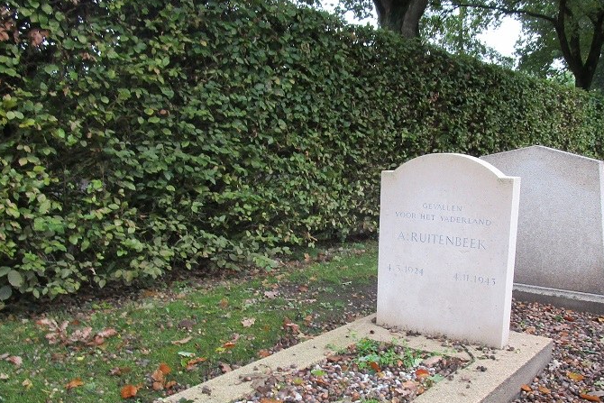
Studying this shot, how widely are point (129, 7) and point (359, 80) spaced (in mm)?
3303

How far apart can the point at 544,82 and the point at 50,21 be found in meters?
10.7

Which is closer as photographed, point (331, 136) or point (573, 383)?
point (573, 383)

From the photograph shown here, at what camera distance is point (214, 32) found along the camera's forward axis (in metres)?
5.89

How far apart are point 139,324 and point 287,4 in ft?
13.2

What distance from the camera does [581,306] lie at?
547cm

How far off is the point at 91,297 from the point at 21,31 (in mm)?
2359

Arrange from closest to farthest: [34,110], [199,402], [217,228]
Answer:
[199,402]
[34,110]
[217,228]

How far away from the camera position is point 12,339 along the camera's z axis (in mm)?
4169

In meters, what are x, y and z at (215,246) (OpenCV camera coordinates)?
(-0.94, 0.50, 6.03)

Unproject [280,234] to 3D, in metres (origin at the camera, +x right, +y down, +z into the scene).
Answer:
(-0.25, 0.41, 6.75)

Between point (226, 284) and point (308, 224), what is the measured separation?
164 centimetres

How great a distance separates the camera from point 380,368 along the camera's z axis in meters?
3.67

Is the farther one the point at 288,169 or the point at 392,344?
the point at 288,169

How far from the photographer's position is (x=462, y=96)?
9.41 meters

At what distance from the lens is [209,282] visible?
19.4ft

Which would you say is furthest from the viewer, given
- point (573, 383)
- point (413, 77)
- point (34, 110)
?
point (413, 77)

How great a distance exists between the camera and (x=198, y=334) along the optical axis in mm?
4464

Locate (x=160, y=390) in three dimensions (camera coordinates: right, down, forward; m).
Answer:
(-0.93, 1.24, 3.61)

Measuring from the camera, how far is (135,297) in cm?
539

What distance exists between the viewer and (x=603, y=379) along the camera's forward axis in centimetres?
383

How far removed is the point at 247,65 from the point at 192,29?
2.43ft

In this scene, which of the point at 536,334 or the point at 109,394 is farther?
the point at 536,334
